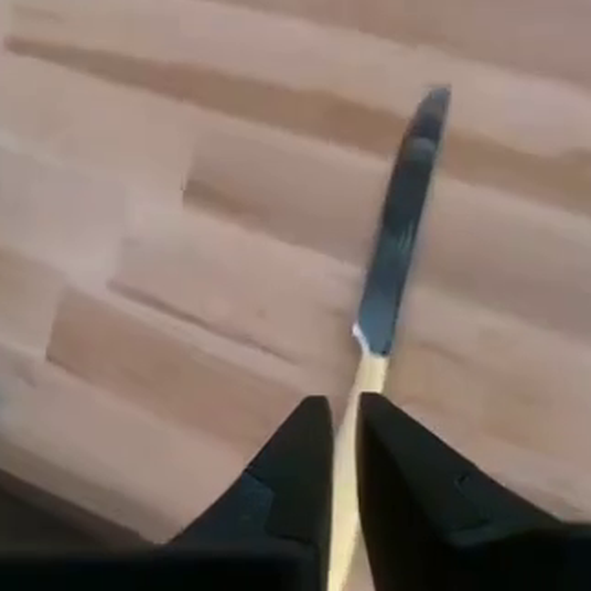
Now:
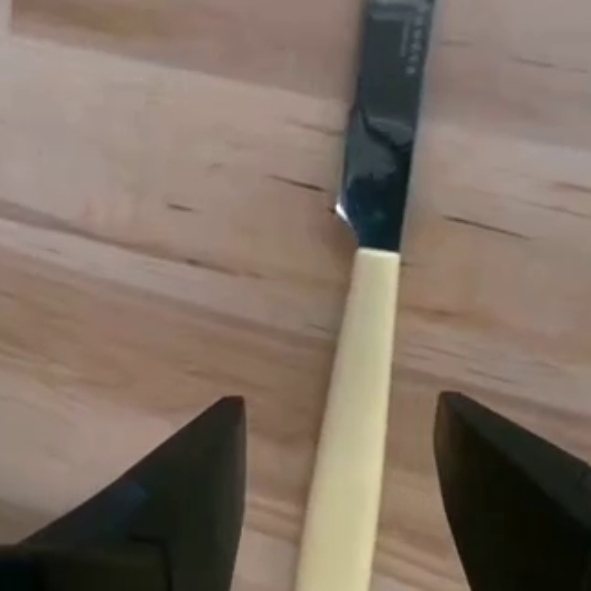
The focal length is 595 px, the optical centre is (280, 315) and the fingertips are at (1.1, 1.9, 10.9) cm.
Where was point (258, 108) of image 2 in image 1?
[315, 265]
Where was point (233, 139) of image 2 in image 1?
[297, 280]
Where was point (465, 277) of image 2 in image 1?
[428, 378]
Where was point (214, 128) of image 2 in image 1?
[287, 273]
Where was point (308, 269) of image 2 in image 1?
[331, 362]
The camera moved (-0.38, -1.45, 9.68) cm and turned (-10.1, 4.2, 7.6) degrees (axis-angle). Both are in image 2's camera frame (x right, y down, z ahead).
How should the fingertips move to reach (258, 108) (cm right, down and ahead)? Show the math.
Match in image 1: (315, 265)
Lens distortion: small
Corrected for the turn = (315, 265) rotated by (10.1, -4.2, -7.6) degrees = (258, 156)
Parallax in y = 156 - 108 = 48 px
Pixels from centre = 156 - 315 = -159 px
Depth = (focal length * move down - pixels from centre * move ahead) / parallax = (595 * (-1.45) - (-159) * 9.68) / 48 = (-862.75 - (-1539.12)) / 48 = 676.37 / 48 = 14.1 cm
Right of the camera = (x - centre x) * depth / focal length = (258 - 280) * 14.1 / 595 = -0.5 cm
Down from the camera = (y - centre y) * depth / focal length = (108 - 315) * 14.1 / 595 = -4.9 cm
From the fingertips = (right, down, depth) - fingertips = (-0.5, -4.9, 14.1) - (1.1, 1.9, 10.9) = (-1.6, -6.8, 3.2) cm
Would the fingertips close on that exact spot? no
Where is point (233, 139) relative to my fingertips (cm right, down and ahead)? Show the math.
Match in image 1: (297, 280)
Lens distortion: small
Corrected for the turn = (297, 280) rotated by (10.1, -4.2, -7.6) degrees = (241, 174)
Parallax in y = 174 - 139 = 35 px
Pixels from centre = 174 - 315 = -141 px
Depth = (focal length * move down - pixels from centre * move ahead) / parallax = (595 * (-1.45) - (-141) * 9.68) / 35 = (-862.75 - (-1364.88)) / 35 = 502.13 / 35 = 14.3 cm
Right of the camera = (x - centre x) * depth / focal length = (233 - 280) * 14.3 / 595 = -1.1 cm
Down from the camera = (y - centre y) * depth / focal length = (139 - 315) * 14.3 / 595 = -4.2 cm
From the fingertips = (right, down, depth) - fingertips = (-1.1, -4.2, 14.3) - (1.1, 1.9, 10.9) = (-2.2, -6.1, 3.4) cm
Would the fingertips close on that exact spot? no
